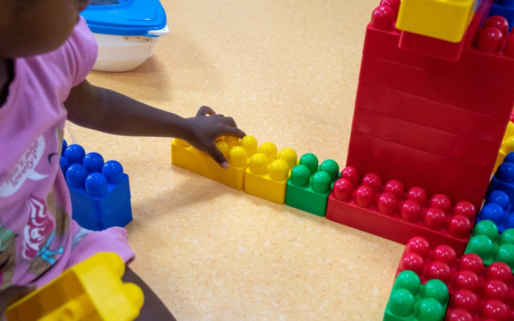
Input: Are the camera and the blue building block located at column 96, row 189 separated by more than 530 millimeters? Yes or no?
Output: yes
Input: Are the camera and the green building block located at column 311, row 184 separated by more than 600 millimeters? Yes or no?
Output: yes
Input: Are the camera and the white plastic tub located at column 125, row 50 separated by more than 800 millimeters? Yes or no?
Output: yes
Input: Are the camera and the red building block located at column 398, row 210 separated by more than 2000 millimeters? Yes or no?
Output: no
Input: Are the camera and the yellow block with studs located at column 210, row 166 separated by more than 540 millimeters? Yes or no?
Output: yes
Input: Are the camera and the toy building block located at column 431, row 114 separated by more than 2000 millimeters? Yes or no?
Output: no
